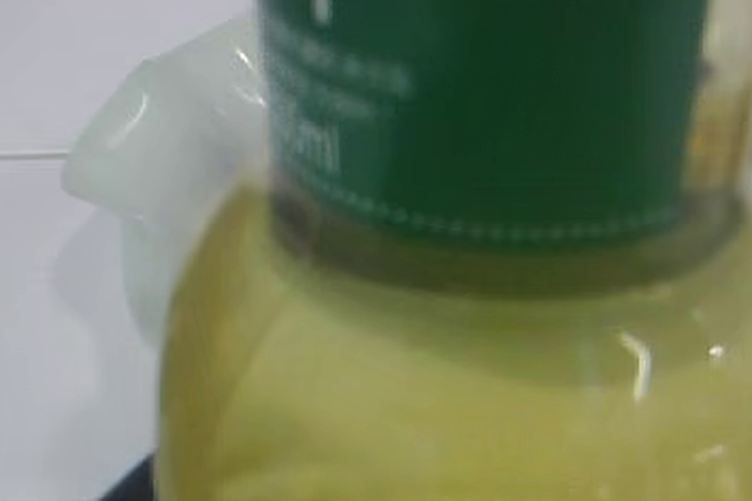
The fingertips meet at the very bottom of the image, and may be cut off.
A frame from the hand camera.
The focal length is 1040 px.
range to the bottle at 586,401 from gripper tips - 12.1 centimetres
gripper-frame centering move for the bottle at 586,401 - 2.4 centimetres to the right, then 5.1 centimetres down
